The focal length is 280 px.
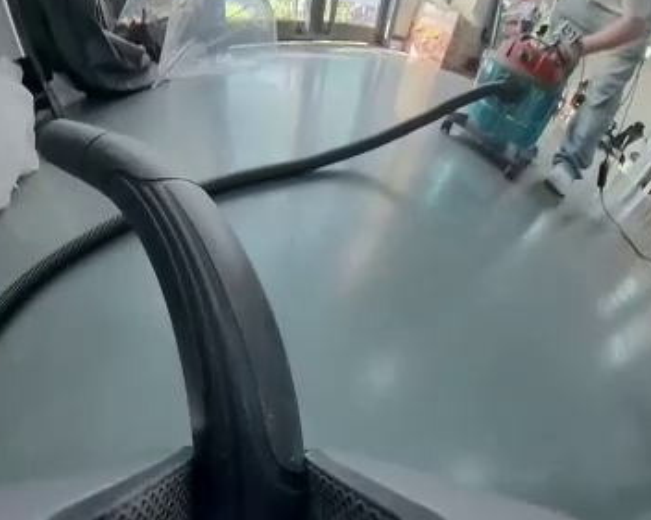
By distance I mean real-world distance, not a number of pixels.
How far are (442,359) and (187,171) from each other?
0.680 metres

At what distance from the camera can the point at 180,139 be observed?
721 millimetres

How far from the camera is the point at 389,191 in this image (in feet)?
2.393

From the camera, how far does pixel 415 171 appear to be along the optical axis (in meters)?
0.835

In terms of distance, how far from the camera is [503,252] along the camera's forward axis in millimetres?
710

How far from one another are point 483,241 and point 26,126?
1.223m

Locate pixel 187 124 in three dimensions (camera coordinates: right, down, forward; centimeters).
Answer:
(-40.2, -44.0, 78.4)

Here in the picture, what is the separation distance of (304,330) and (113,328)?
308 mm

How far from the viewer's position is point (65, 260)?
1.231 ft

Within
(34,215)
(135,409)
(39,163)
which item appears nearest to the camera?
(135,409)

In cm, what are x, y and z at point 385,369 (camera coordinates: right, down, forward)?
(10.0, 16.7, 42.4)

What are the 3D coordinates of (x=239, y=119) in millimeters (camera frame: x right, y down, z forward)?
(-252, -459, 846)

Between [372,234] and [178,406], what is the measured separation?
19.36 inches

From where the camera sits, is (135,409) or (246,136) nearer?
(135,409)

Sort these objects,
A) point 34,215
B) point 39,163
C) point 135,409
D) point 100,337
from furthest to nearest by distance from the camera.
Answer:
point 39,163 → point 34,215 → point 100,337 → point 135,409

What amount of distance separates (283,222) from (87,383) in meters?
0.458

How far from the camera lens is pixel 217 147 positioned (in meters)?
0.715

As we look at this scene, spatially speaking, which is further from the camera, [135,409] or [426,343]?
[426,343]

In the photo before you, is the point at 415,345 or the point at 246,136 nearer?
the point at 415,345

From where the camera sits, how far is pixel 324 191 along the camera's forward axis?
0.668 meters

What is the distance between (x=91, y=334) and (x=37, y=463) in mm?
218

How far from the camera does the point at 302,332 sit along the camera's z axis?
427 mm

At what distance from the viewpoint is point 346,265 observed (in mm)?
537
